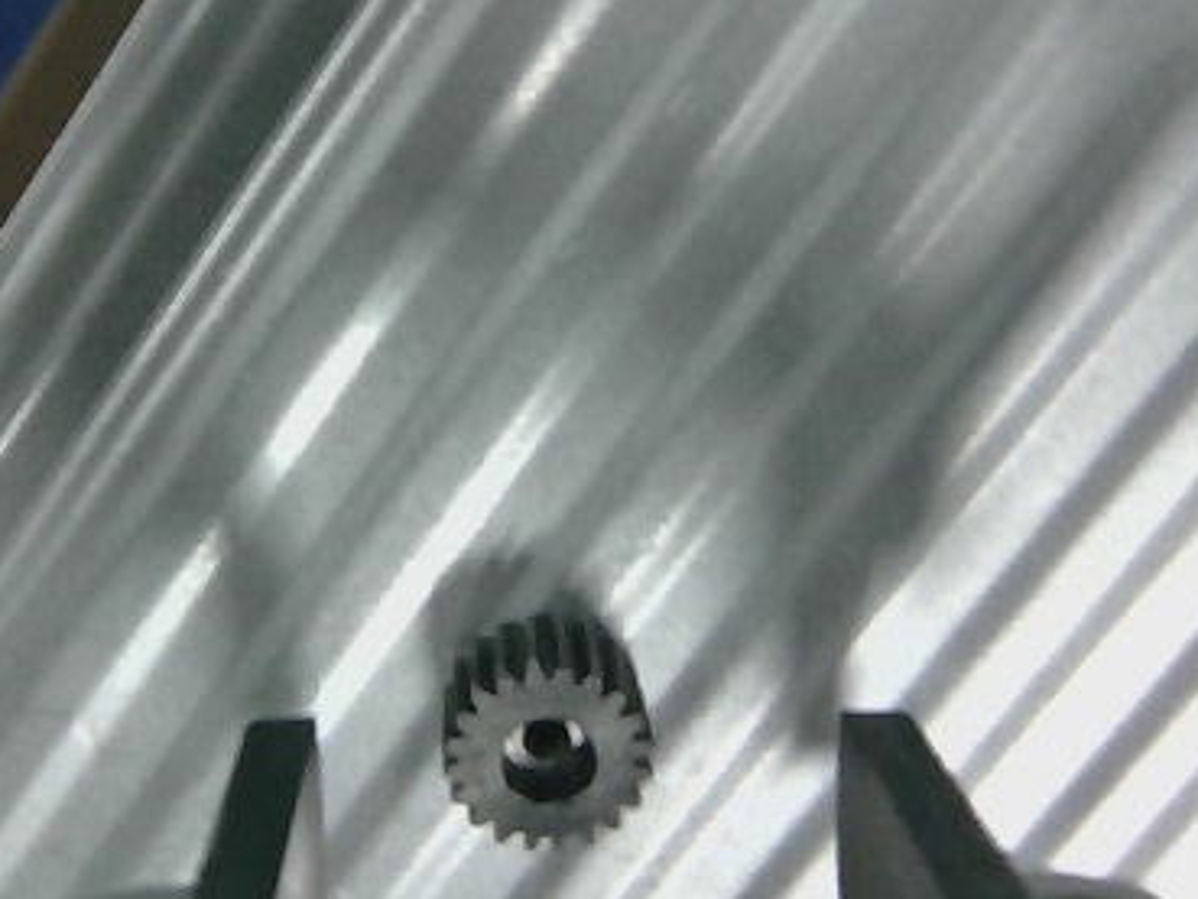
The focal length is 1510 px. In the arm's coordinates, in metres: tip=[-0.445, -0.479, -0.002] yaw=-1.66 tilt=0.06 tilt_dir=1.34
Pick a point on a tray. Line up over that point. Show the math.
Tray: at (982, 121)
Where the gripper would land: (575, 796)
Offset right in the picture: about 0.041 m
Offset up in the picture: about 0.070 m
Picture right, in the arm's axes = (cos(yaw), sin(yaw)) = (cos(-1.66), sin(-1.66)) = (-0.089, -0.996)
Picture up, in the arm's axes = (-sin(yaw), cos(yaw)) = (0.996, -0.089)
Move = offset right * picture right + offset up * picture up = 0.041 * (-0.089, -0.996) + 0.070 * (0.996, -0.089) = (0.066, -0.047) m
New position = tip + move = (-0.445, -0.479) + (0.066, -0.047) = (-0.379, -0.526) m
Distance to move = sqrt(0.066^2 + (-0.047)^2) = 0.081 m
Lined up to begin with (within 0.02 m)? 0.081 >= 0.02, so no
